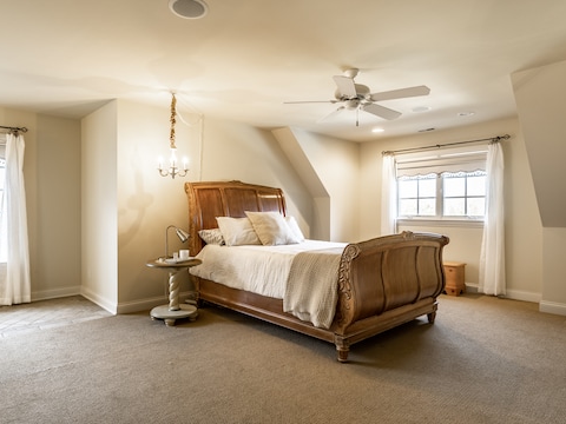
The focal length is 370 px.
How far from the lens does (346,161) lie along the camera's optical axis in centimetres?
692

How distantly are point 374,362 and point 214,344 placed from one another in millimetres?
1379

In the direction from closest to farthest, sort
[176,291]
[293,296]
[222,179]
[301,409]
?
[301,409] → [293,296] → [176,291] → [222,179]

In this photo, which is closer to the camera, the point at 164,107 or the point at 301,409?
the point at 301,409

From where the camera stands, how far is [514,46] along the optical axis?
3092 millimetres

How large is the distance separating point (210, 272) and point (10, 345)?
204cm

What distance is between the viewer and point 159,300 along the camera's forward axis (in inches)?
181

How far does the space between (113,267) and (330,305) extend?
2.70 m

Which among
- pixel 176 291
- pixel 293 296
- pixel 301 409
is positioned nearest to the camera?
pixel 301 409

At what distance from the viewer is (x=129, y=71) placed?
11.1 ft

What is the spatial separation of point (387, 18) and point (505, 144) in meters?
3.89

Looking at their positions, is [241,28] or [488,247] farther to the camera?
[488,247]

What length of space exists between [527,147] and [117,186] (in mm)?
4575

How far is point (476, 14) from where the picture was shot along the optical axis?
2.57 meters

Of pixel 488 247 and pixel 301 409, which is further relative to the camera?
pixel 488 247

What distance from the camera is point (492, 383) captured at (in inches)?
109

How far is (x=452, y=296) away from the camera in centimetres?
558

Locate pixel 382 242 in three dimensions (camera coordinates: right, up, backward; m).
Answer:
(0.86, -0.26, -3.35)

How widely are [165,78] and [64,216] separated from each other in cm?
275

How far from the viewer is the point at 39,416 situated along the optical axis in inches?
82.4

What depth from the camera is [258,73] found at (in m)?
3.53

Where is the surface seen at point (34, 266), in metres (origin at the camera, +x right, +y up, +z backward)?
(-3.33, -0.74, -4.76)

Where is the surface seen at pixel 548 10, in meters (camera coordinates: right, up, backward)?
(1.68, 1.28, -2.53)
